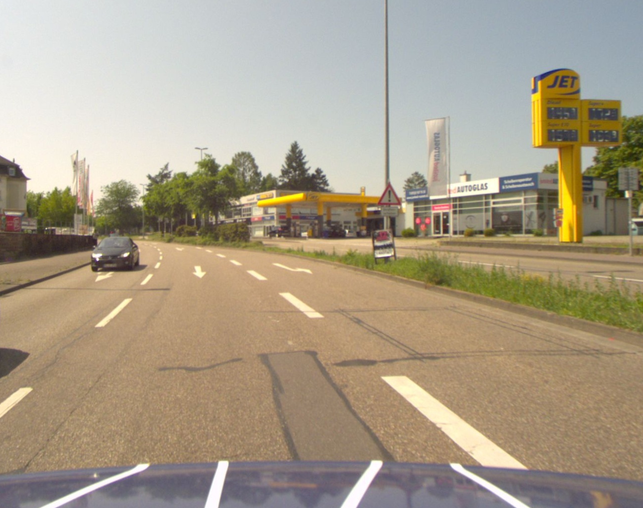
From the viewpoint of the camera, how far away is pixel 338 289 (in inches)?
489

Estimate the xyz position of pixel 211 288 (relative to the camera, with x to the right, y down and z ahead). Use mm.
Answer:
(-3184, 989, 12425)

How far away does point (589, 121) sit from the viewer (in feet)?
77.1

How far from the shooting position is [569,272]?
52.1 ft

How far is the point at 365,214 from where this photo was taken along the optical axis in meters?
61.5

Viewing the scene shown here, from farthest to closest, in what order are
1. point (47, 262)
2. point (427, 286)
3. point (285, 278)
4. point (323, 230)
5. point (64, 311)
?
point (323, 230) > point (47, 262) > point (285, 278) > point (427, 286) > point (64, 311)

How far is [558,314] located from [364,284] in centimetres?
583

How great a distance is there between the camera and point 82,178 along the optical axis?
121 feet

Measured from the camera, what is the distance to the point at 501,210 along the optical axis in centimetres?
3959

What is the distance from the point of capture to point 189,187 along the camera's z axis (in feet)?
128

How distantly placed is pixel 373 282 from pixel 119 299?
286 inches

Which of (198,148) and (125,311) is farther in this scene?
(198,148)

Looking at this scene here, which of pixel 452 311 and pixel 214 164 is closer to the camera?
pixel 452 311

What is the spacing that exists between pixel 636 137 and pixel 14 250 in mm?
80810

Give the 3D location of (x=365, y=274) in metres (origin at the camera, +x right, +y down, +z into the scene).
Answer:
(1.20, 0.66, 15.35)

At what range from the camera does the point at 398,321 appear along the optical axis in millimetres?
8463

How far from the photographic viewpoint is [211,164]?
4068 centimetres

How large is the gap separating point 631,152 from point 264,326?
81064 mm

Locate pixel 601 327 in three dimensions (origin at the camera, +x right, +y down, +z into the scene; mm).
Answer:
(3702, 991, 7329)

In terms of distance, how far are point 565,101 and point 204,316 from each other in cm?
2104

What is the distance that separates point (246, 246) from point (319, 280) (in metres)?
19.5

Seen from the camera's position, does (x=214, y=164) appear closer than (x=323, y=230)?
Yes

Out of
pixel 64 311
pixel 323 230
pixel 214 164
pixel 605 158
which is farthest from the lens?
pixel 605 158
